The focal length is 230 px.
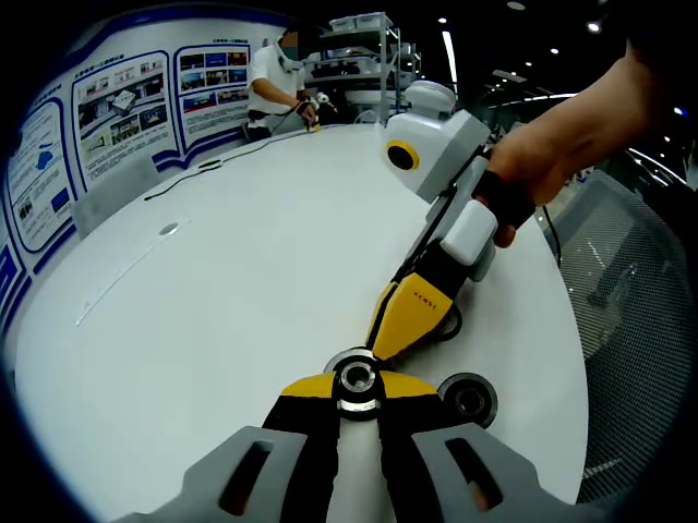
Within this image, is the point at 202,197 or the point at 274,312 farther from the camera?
the point at 202,197

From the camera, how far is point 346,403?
0.363ft

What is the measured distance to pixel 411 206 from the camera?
1.079 feet

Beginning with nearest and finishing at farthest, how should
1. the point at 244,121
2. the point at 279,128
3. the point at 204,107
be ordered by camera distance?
the point at 279,128
the point at 204,107
the point at 244,121

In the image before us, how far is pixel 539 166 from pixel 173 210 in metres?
0.597

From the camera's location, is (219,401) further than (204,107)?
No

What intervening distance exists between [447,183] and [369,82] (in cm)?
252.0

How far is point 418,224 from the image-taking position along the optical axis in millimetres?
287

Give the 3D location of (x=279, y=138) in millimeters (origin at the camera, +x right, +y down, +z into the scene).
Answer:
(-379, -663, 1018)

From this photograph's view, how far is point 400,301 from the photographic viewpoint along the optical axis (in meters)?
0.119

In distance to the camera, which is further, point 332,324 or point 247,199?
point 247,199

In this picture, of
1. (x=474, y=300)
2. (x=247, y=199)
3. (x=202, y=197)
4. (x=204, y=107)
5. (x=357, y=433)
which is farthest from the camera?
(x=204, y=107)

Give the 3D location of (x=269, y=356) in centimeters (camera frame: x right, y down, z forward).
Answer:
(-6.1, 6.5, 15.1)

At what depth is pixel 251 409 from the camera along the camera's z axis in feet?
0.390

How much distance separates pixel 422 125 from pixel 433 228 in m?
0.074

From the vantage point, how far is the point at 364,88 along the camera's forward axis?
92.03 inches

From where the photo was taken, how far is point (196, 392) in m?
0.121

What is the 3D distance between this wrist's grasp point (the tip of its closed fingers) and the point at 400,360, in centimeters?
4.5

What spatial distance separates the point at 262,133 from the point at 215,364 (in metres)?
1.538

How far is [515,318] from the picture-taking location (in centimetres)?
16.7

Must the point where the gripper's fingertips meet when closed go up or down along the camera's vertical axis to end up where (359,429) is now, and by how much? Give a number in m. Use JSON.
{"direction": "down", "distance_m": 0.038}

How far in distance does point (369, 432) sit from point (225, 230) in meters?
0.305

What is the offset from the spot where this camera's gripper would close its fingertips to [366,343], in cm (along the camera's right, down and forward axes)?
(0.5, -0.9, 2.8)

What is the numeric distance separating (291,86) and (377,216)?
147.5cm

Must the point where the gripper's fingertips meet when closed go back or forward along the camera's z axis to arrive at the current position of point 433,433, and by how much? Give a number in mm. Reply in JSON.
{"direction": "back", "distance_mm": 60}

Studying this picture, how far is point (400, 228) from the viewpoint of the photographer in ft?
0.920

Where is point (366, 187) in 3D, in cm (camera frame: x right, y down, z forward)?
(2.4, -14.0, 38.9)
